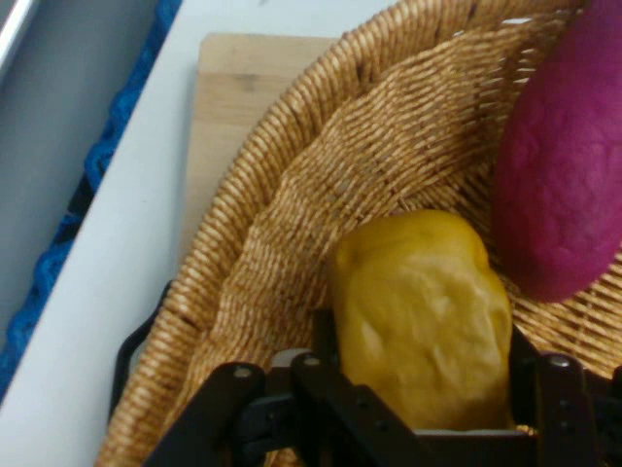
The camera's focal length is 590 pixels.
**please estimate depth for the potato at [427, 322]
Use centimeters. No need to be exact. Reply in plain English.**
The range from the camera to the potato at [427, 322] is 17 centimeters.

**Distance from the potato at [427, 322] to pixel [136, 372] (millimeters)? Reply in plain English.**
Between pixel [136, 372] and the potato at [427, 322], the distance is 83 millimeters.

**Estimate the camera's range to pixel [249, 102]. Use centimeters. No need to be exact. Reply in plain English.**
The estimated depth of pixel [249, 102] from the camera is 26 centimeters.

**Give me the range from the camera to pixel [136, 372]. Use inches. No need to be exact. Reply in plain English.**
Seen from the camera, pixel [136, 372] lies at a depth of 7 inches.

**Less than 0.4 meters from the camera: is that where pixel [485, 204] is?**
yes

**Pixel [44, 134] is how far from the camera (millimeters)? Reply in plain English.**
From the lens, pixel [44, 134] is about 474 millimeters away.

